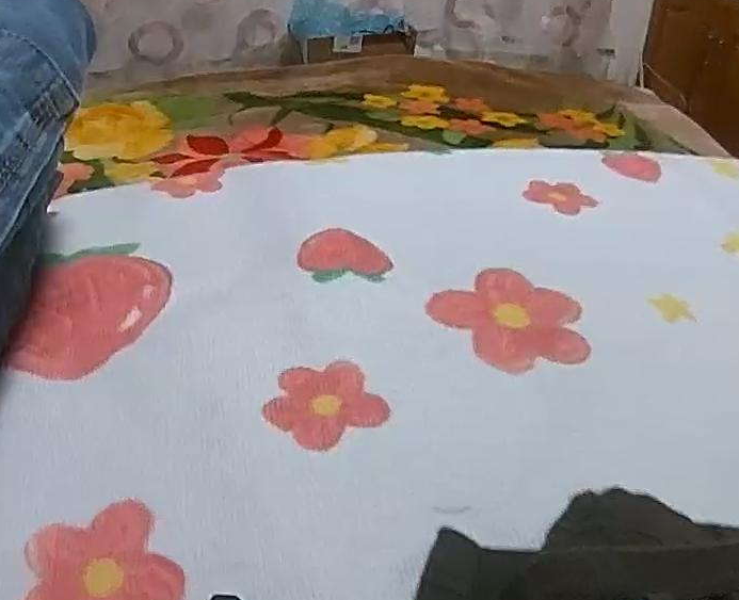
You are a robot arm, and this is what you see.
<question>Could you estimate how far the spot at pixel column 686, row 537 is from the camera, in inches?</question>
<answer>5.4</answer>
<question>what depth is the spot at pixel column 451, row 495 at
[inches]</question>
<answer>6.0</answer>
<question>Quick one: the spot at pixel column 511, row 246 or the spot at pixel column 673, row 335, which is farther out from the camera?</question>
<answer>spot at pixel column 511, row 246</answer>
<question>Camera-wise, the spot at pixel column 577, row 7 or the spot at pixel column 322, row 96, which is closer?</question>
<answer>spot at pixel column 322, row 96</answer>
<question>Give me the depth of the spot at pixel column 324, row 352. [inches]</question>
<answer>7.6</answer>
